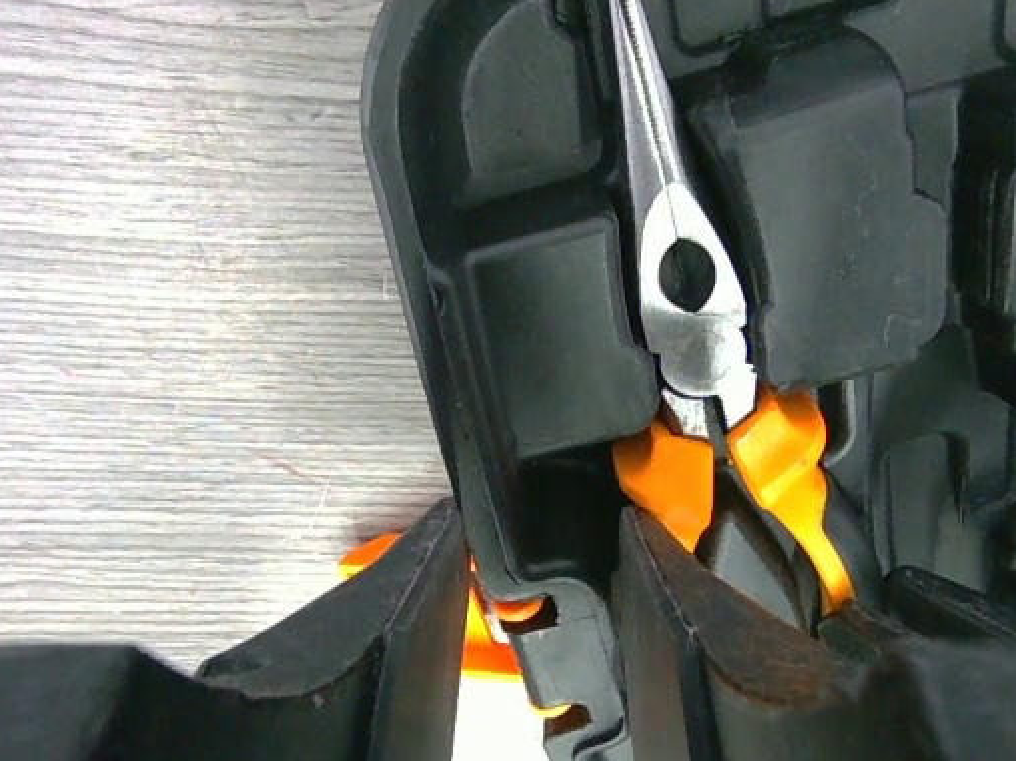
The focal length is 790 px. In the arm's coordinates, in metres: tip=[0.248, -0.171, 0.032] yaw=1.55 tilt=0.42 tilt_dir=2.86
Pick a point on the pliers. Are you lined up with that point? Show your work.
Pliers: pixel (717, 412)
Where the gripper would land: (543, 520)
Error right in the image ≈ 0.031 m
Error up in the image ≈ 0.023 m
Image right, in the arm's axes = (cos(yaw), sin(yaw)) = (cos(1.55), sin(1.55)) = (0.021, 1.000)
Image up, in the arm's axes = (-sin(yaw), cos(yaw)) = (-1.000, 0.021)
Move = error right * image right + error up * image up = 0.031 * (0.021, 1.000) + 0.023 * (-1.000, 0.021) = (-0.022, 0.031) m
Goal = tip + move = (0.248, -0.171) + (-0.022, 0.031) = (0.226, -0.140) m
Distance to move = sqrt((-0.022)^2 + 0.031^2) = 0.038 m
Lined up (within 0.02 m)? 0.038 >= 0.02, so no
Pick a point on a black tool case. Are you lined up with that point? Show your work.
Black tool case: pixel (943, 136)
Where the gripper would land: (543, 520)
Error right in the image ≈ 0.068 m
Error up in the image ≈ 0.068 m
Image right, in the arm's axes = (cos(yaw), sin(yaw)) = (cos(1.55), sin(1.55)) = (0.021, 1.000)
Image up, in the arm's axes = (-sin(yaw), cos(yaw)) = (-1.000, 0.021)
Move = error right * image right + error up * image up = 0.068 * (0.021, 1.000) + 0.068 * (-1.000, 0.021) = (-0.067, 0.069) m
Goal = tip + move = (0.248, -0.171) + (-0.067, 0.069) = (0.181, -0.102) m
Distance to move = sqrt((-0.067)^2 + 0.069^2) = 0.096 m
Lined up (within 0.02 m)? 0.096 >= 0.02, so no
